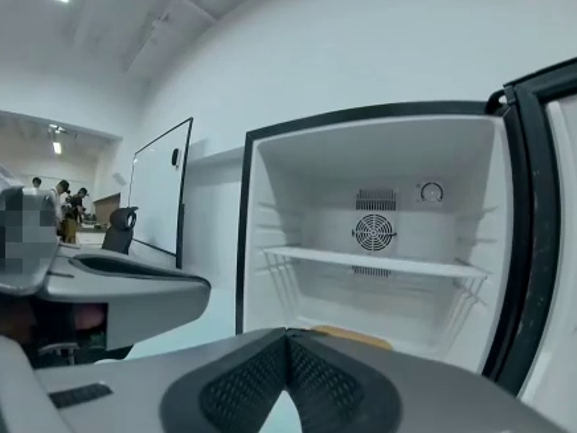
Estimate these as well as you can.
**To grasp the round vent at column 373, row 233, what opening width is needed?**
The round vent at column 373, row 233: about 0.082 m.

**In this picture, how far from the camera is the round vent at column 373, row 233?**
It's 0.421 m away.

